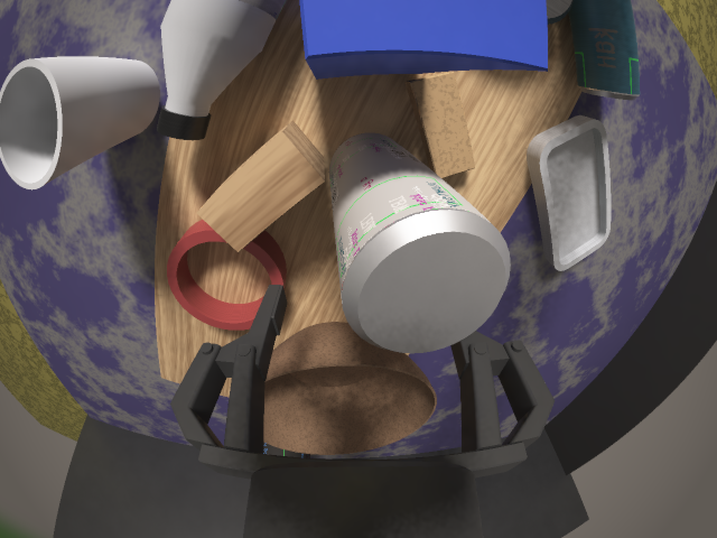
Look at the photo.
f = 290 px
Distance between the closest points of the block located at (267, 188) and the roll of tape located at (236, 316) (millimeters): 7 mm
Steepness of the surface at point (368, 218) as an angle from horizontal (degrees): 90 deg
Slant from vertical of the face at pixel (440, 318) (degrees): 90 deg
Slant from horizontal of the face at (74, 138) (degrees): 89 deg
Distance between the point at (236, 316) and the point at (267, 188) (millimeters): 134 mm
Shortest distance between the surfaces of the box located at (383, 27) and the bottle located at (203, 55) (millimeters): 15 mm
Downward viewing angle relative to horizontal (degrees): 55 deg
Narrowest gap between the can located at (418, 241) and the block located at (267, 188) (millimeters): 5 mm
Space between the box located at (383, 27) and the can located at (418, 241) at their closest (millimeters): 37 mm
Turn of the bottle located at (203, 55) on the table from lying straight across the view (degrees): 65 deg
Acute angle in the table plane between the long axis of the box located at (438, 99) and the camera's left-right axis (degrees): 71 deg
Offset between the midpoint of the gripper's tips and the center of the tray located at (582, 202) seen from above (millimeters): 205 mm
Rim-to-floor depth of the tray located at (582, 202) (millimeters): 10 mm
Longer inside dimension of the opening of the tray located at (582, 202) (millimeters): 124 mm
